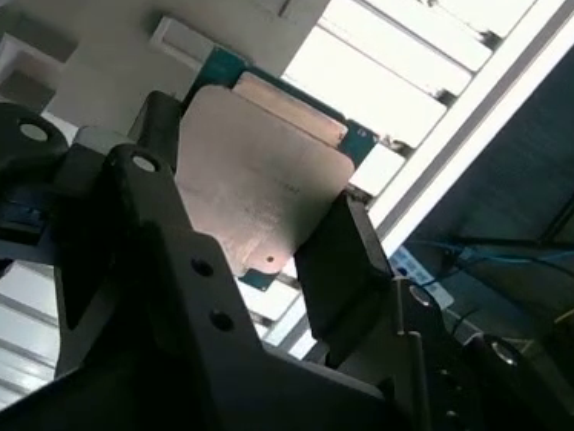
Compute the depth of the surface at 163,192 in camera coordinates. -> around 10.1 cm
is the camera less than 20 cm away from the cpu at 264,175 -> yes
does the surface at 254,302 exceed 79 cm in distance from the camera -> no
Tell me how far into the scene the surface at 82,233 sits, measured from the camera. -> around 10.3 cm
